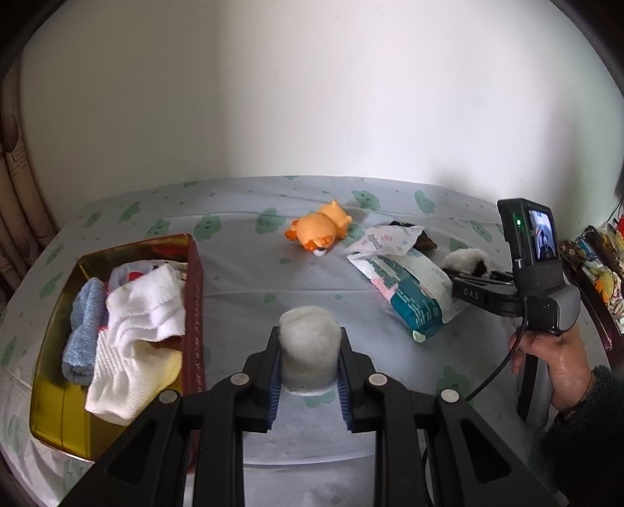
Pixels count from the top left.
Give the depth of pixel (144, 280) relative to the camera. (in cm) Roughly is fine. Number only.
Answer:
16
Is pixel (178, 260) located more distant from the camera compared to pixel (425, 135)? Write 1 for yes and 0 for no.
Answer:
0
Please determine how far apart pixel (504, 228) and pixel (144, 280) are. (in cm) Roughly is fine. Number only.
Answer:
30
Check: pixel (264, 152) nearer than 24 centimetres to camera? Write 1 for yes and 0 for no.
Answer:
0
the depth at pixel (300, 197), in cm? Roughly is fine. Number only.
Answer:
40
